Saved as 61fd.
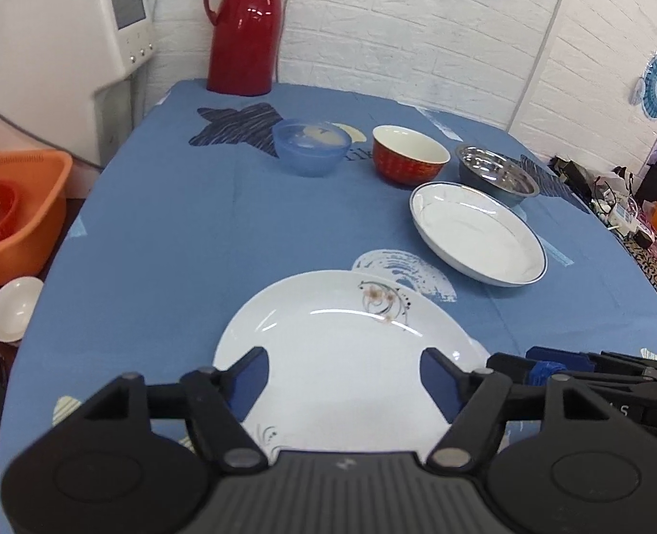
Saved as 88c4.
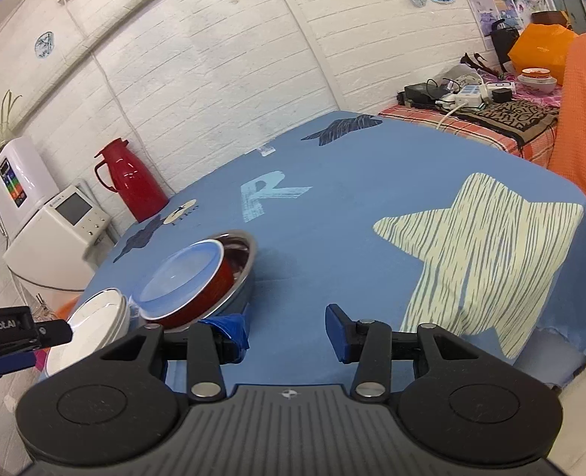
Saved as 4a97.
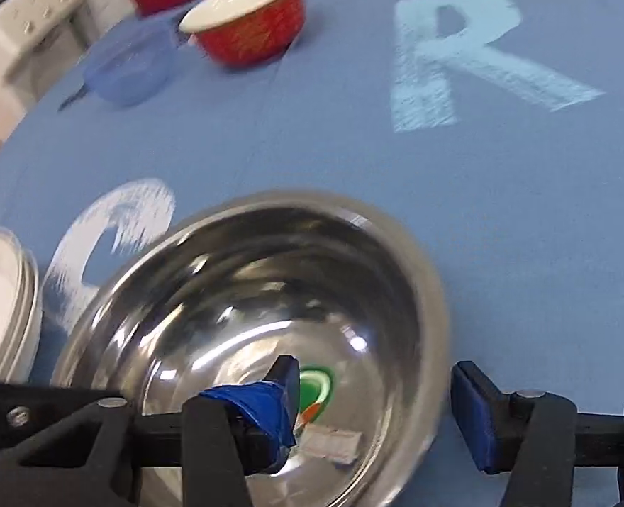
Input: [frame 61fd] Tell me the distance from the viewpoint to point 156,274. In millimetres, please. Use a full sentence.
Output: In camera coordinates, point 156,274 has a depth of 279 mm.
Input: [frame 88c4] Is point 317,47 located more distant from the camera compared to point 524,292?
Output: yes
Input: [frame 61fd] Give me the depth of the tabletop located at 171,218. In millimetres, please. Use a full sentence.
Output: The range from the camera to the tabletop located at 171,218 is 333 mm.
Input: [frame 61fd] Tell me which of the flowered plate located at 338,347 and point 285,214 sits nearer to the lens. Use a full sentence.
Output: In the depth comparison of the flowered plate located at 338,347 and point 285,214, the closer one is the flowered plate located at 338,347.
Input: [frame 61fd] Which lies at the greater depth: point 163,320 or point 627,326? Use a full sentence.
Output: When point 163,320 and point 627,326 are compared by camera distance, the farther is point 627,326.
